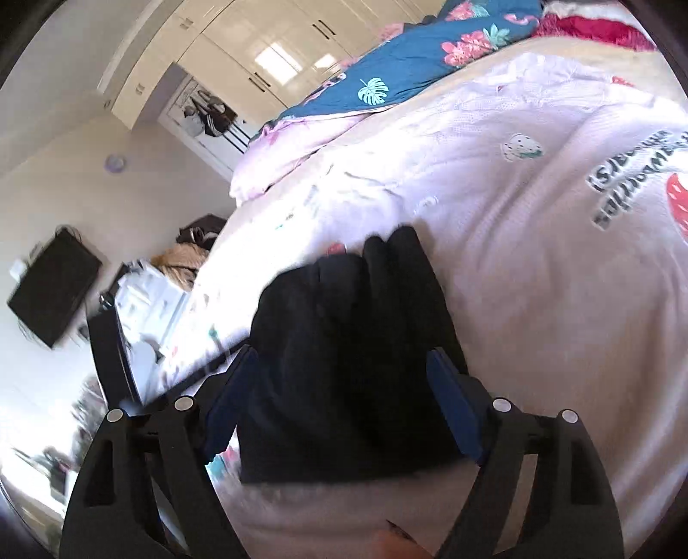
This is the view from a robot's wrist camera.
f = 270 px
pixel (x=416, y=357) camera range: 178 mm
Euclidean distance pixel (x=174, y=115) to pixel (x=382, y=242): 3784 mm
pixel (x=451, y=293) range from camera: 215 mm
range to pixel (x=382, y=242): 267 mm
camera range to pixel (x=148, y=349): 1222 mm
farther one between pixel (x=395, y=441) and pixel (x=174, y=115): pixel (x=174, y=115)
